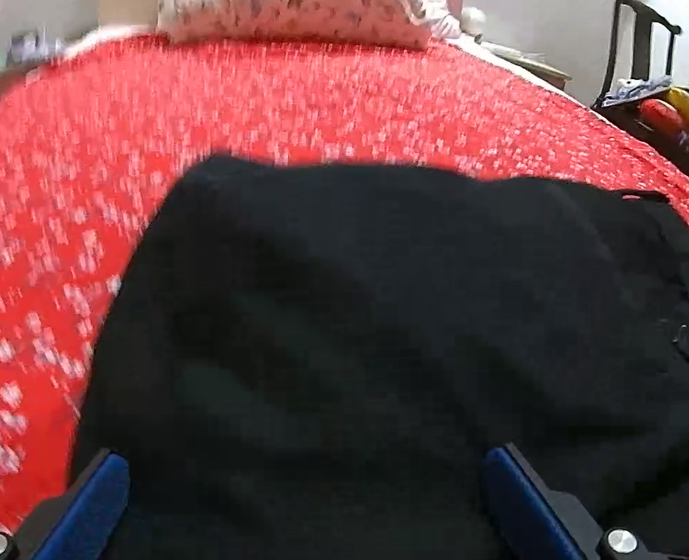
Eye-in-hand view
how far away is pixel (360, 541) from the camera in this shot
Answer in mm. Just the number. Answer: 92
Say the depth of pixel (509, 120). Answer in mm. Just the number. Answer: 597
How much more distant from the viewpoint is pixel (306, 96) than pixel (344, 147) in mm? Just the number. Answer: 159
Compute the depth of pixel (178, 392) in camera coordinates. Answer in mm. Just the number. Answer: 114
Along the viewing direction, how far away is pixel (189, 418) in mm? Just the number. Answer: 109
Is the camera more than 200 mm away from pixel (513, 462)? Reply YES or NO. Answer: NO
